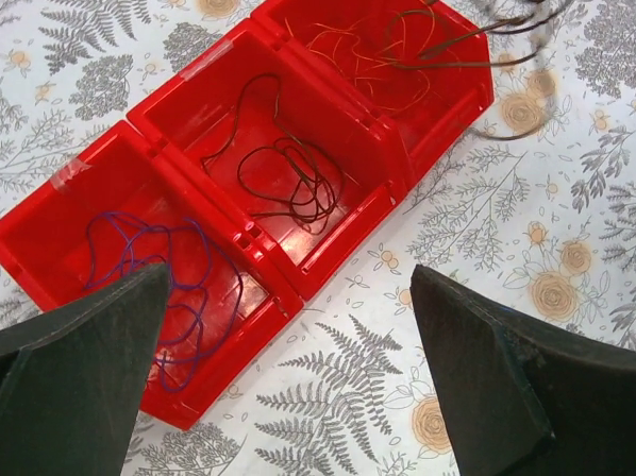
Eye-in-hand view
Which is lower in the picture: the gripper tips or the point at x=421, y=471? the point at x=421, y=471
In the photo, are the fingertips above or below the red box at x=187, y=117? below
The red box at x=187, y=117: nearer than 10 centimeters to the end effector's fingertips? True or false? false
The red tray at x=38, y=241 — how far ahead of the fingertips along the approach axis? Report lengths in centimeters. 9.2 centimeters
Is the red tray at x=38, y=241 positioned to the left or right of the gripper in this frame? left
